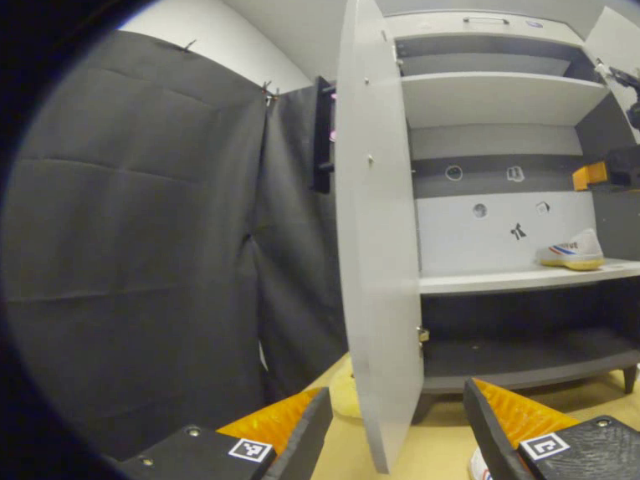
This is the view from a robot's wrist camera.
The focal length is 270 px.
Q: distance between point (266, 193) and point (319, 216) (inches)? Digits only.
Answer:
9.1
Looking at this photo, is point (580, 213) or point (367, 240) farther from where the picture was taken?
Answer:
point (580, 213)
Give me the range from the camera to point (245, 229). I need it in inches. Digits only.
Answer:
35.2
